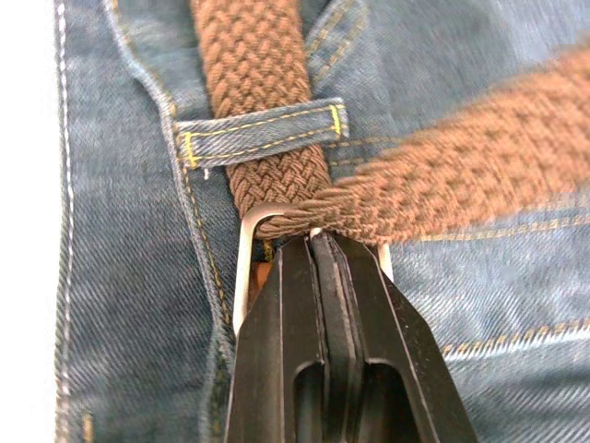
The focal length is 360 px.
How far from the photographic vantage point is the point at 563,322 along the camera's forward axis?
0.12m

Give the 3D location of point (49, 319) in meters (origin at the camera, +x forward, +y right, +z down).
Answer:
(0.105, -0.071, 0.030)

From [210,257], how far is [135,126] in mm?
51

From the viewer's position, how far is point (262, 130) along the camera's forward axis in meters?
0.11

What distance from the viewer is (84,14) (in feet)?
0.41

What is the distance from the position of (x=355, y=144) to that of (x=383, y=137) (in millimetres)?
11

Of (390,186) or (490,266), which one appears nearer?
(390,186)

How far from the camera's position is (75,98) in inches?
4.71

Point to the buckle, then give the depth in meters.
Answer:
(246, 269), 0.094 meters

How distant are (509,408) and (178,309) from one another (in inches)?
4.20

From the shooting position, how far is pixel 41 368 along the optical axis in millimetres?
101

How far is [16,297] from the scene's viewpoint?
0.348 feet

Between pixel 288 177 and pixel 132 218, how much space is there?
4.8 centimetres

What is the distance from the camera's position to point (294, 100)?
0.369ft

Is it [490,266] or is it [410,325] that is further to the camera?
[490,266]

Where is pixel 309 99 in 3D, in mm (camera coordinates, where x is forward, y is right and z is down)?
(115, 5, -37)

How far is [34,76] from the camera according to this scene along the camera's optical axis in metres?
0.12

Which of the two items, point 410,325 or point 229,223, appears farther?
point 229,223
